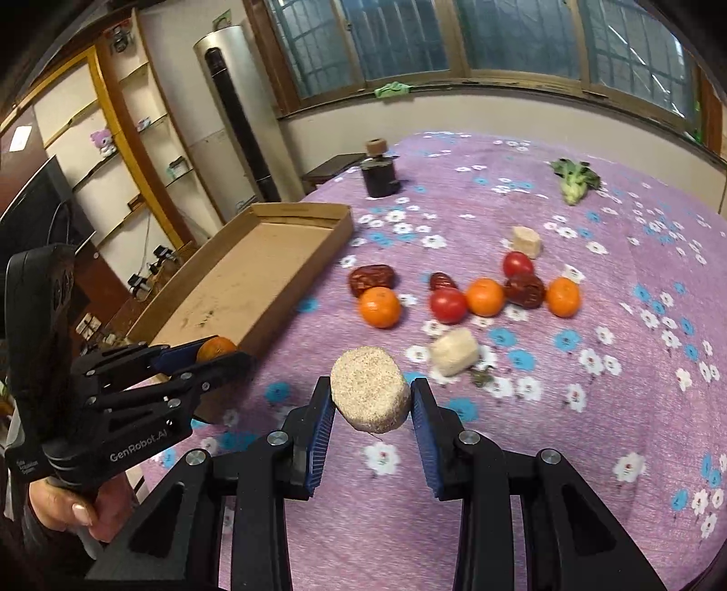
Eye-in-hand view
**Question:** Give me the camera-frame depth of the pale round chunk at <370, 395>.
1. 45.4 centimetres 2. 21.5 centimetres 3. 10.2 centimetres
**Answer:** 3

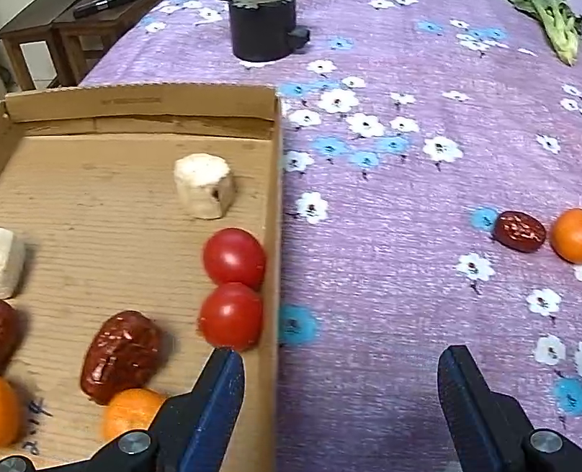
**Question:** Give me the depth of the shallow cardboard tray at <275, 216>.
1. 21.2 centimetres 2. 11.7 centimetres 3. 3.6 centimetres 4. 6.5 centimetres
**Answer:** 1

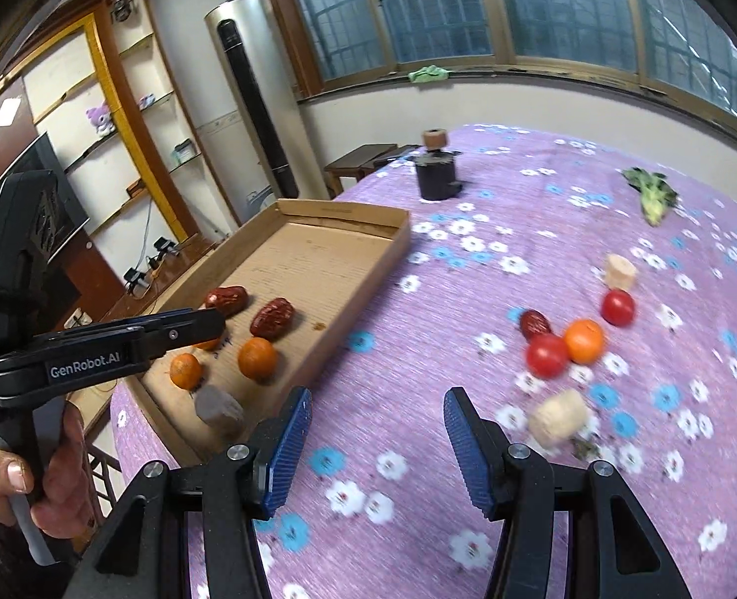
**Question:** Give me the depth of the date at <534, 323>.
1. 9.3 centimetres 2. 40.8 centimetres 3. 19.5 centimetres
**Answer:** 3

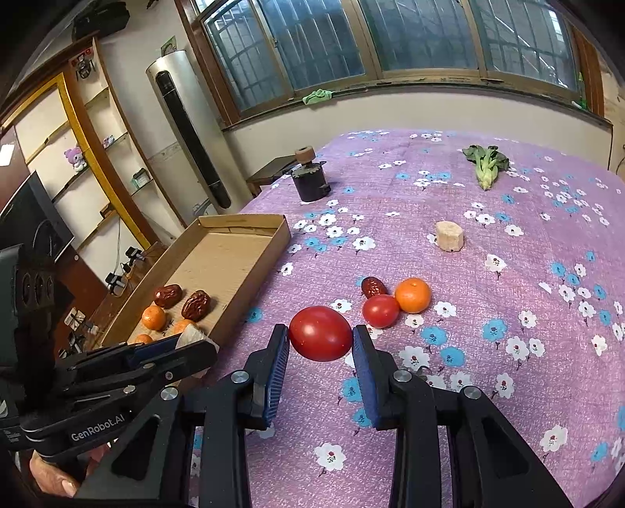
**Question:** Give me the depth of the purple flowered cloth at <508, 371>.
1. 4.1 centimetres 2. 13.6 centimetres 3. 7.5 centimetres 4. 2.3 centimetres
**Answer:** 2

